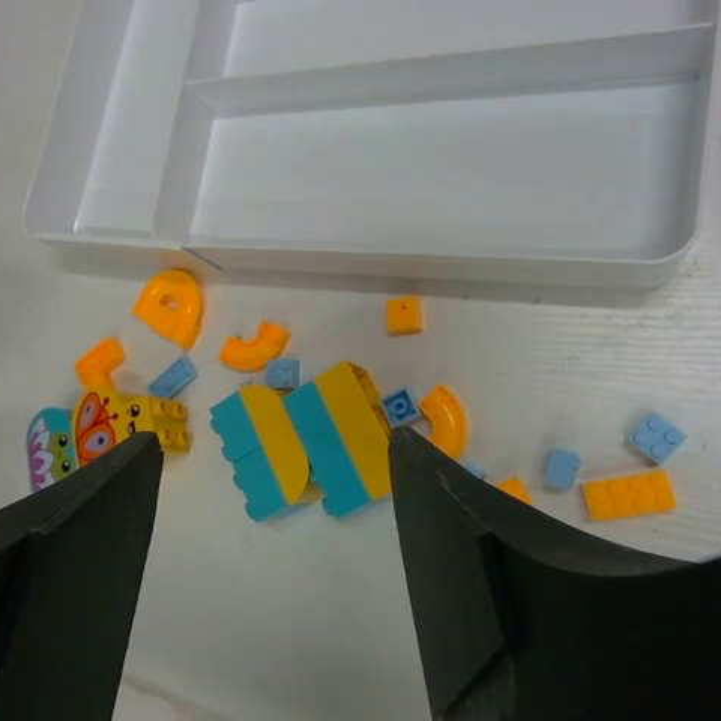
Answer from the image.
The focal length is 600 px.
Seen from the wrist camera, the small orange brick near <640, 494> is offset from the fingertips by 14.6 cm right.
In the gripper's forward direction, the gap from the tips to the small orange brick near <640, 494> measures 3.1 cm.
